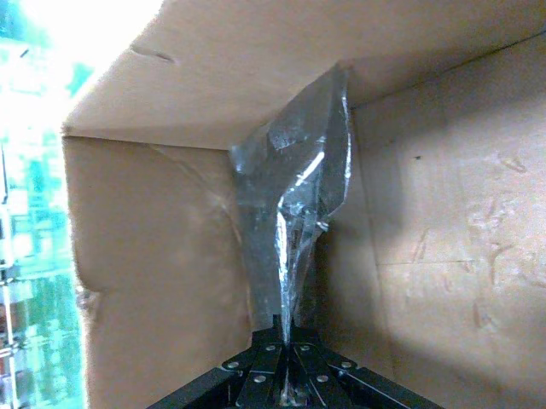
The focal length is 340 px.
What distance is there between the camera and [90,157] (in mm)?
223

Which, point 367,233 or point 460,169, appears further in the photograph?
point 367,233

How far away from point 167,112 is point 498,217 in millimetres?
197

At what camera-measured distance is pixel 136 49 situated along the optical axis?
139 millimetres

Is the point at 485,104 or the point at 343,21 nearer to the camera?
the point at 343,21

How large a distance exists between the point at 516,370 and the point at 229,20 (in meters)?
0.217

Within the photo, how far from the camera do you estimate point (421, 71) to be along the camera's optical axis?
0.190 meters

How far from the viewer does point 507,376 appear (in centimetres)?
17.4

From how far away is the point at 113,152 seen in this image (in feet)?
0.772

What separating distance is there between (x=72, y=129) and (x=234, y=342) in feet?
0.660

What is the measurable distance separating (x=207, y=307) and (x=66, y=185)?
13.6 centimetres

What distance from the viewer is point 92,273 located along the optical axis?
21.2cm

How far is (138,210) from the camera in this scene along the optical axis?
242 millimetres

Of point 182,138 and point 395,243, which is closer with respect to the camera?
point 395,243

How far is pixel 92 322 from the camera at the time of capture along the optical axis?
207 millimetres

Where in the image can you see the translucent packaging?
[293, 195]

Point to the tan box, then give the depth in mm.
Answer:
(153, 255), 244 mm

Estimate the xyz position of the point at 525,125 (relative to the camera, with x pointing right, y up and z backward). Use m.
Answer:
(0.128, 0.039, -0.166)

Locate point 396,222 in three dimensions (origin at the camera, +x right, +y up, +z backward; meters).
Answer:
(0.081, -0.013, -0.215)
